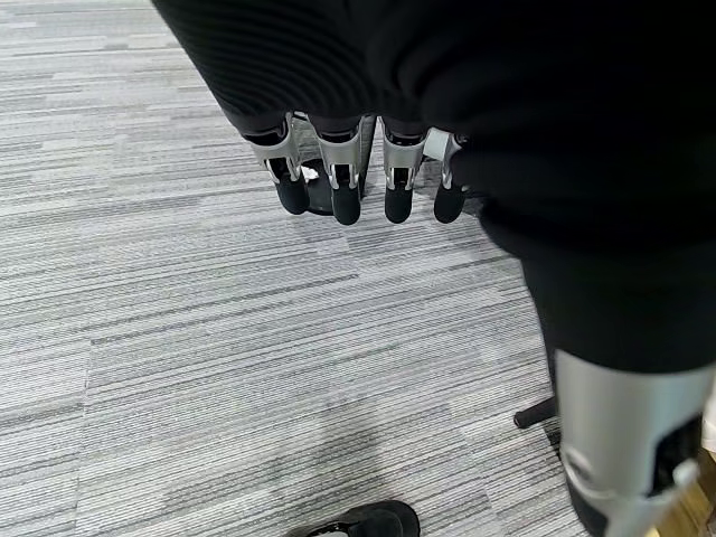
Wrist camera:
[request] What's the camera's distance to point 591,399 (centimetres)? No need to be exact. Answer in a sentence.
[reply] Looking through the camera, point 591,399 is about 7cm away.
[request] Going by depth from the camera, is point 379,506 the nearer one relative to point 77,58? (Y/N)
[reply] Y
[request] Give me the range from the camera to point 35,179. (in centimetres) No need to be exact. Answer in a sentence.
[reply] Looking through the camera, point 35,179 is about 70cm away.
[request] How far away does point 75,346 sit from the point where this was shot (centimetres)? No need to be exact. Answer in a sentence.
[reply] Point 75,346 has a depth from the camera of 55cm.
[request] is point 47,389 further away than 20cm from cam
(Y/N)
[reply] Y
